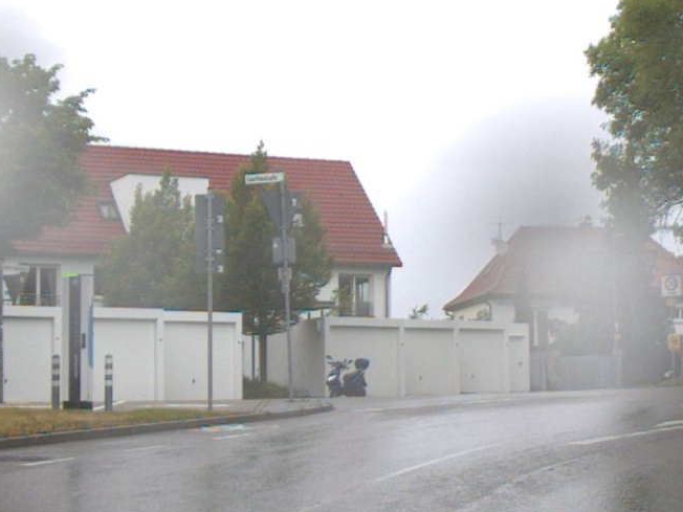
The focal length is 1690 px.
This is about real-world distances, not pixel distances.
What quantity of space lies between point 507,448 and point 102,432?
18.8 ft

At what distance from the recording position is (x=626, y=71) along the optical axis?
47.5 metres

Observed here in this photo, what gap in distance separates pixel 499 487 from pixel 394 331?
145ft

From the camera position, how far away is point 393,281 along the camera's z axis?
71.7 metres

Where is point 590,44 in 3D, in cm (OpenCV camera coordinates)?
(702, -569, 4782)

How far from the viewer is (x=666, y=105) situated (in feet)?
150

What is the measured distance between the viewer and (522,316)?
75.3 metres

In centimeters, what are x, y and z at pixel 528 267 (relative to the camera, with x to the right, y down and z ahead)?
(838, 48, 7567)

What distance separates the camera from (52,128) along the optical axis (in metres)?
21.7

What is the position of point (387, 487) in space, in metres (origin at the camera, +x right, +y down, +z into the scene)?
(0.37, 1.78, 13.65)

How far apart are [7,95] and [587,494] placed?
1152 cm

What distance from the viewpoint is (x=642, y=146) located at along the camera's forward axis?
162 ft

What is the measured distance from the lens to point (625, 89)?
4756cm

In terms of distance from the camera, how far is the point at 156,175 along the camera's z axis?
2665 inches

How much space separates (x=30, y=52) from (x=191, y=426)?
17.0 ft

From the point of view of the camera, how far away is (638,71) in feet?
151
